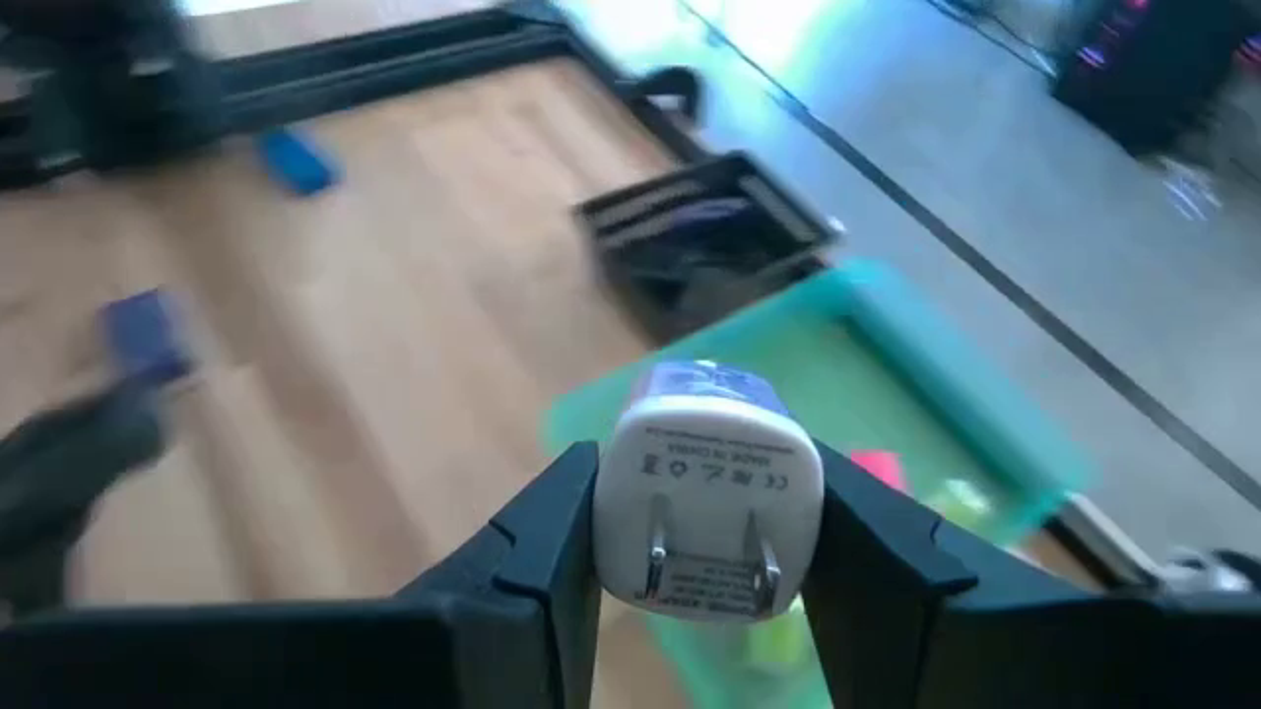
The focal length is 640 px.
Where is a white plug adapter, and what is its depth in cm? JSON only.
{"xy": [706, 503], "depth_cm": 8.3}
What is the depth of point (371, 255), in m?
0.448
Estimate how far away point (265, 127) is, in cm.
49.6
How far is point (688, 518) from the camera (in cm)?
8.3
